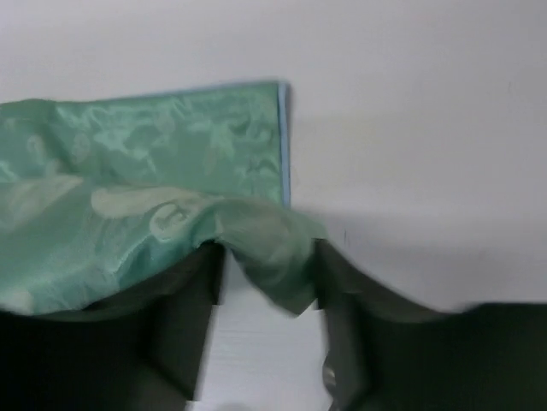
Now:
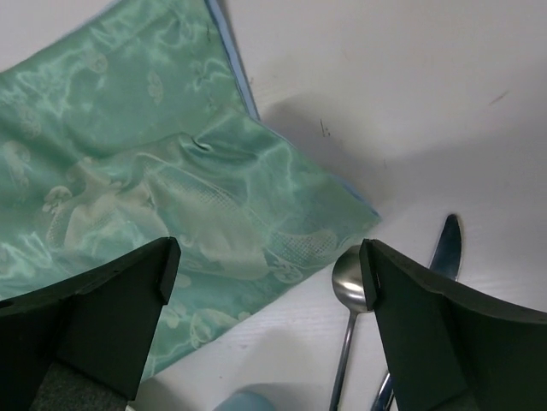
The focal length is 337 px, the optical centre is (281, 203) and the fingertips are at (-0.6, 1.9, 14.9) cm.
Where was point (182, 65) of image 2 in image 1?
[239, 153]
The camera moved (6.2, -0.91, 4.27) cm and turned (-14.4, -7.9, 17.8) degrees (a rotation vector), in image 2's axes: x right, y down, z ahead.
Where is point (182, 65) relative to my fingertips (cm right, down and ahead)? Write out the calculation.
Same point in image 1: (239, 153)
Lens distortion: small
Corrected for the turn = (239, 153) rotated by (14.4, 7.9, -17.8) degrees = (256, 73)
Shift in x = 256 - 182 = 74 px
Pixels from centre = 256 - 281 = -25 px
Depth = (focal length * move right - pixels from centre * move ahead) / shift = (337 * 6.2 - (-25) * 4.27) / 74 = (2089.4 - (-106.75)) / 74 = 2196.15 / 74 = 29.7 cm
Right of the camera = (x - centre x) * depth / focal length = (182 - 281) * 29.7 / 337 = -8.7 cm
Down from the camera = (y - centre y) * depth / focal length = (65 - 203) * 29.7 / 337 = -12.2 cm
Offset = (right, down, depth) - fingertips = (-8.7, -12.2, 29.7) - (-0.6, 1.9, 14.9) = (-8.1, -14.1, 14.8) cm
If I closed now, would that point be between the fingertips? no
